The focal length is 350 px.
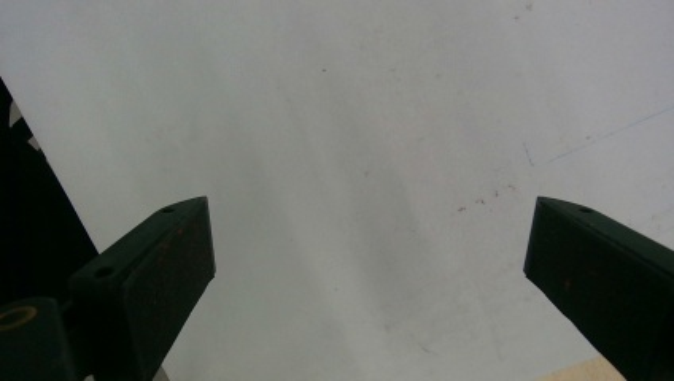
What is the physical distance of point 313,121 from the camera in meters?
0.19

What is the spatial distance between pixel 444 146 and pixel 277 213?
0.329ft

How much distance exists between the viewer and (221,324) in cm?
20.8

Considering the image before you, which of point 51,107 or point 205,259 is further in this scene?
point 51,107

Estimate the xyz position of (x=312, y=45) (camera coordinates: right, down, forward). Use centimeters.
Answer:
(-1.3, -7.7, 18.4)

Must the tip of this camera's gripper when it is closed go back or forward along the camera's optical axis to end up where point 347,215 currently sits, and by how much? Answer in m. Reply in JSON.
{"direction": "forward", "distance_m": 0.084}

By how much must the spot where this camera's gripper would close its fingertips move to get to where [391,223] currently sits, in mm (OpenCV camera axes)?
(22, 12, 84)

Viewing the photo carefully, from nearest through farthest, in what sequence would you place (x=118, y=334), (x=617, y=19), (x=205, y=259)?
(x=118, y=334)
(x=205, y=259)
(x=617, y=19)

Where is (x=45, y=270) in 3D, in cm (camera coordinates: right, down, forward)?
(-26.2, 7.3, 30.8)

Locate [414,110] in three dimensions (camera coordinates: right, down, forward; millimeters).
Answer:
(42, -43, 187)

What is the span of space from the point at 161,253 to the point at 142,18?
172 mm

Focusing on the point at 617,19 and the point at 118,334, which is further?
the point at 617,19

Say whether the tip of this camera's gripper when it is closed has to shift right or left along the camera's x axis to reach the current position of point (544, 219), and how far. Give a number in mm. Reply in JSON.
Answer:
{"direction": "right", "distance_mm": 45}

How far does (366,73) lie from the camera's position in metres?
0.18

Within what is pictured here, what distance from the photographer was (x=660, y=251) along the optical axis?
2.60 inches

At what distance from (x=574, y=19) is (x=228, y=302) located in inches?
9.67

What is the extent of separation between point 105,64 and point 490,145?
216mm

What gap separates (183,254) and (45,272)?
12.90 inches

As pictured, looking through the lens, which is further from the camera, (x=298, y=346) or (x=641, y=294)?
(x=298, y=346)

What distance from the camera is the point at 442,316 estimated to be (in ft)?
0.67

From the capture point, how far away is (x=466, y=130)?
0.19 metres

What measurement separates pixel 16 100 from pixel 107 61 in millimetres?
58

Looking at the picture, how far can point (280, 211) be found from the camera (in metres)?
0.20

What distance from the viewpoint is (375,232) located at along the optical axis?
19.7 cm

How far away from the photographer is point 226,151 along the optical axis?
19.4cm

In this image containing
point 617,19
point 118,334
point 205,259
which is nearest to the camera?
point 118,334

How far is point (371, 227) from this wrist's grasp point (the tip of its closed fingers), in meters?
0.09
